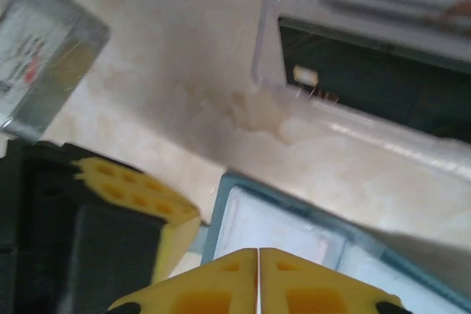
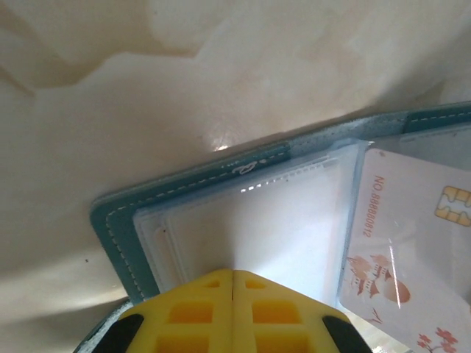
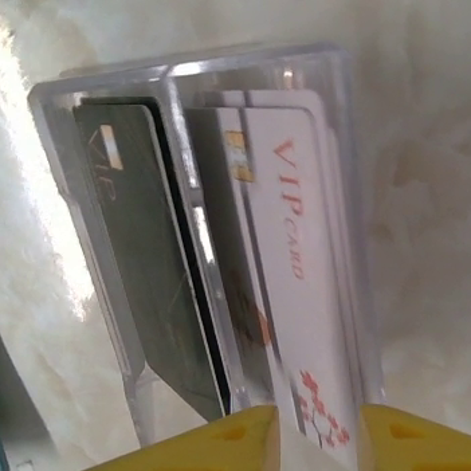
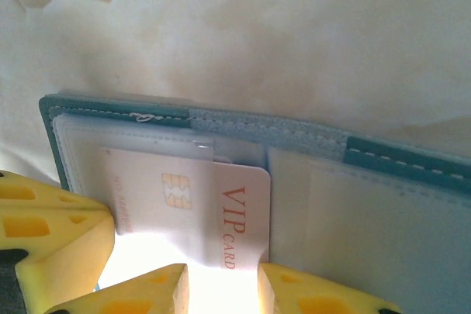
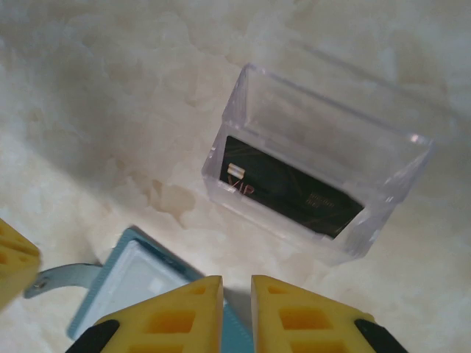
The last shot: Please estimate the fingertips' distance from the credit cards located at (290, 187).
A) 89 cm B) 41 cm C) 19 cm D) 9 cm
D) 9 cm
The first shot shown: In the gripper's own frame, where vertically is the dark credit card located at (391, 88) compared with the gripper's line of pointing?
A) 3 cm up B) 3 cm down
A) 3 cm up
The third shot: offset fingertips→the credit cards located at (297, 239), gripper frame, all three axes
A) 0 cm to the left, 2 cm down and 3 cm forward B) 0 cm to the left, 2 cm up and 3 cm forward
B) 0 cm to the left, 2 cm up and 3 cm forward
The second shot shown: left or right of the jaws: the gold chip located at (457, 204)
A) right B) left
A) right
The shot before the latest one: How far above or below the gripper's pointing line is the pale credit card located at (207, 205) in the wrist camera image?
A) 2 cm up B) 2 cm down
A) 2 cm up
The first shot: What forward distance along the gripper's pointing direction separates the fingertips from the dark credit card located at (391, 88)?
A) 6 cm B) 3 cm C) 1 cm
A) 6 cm
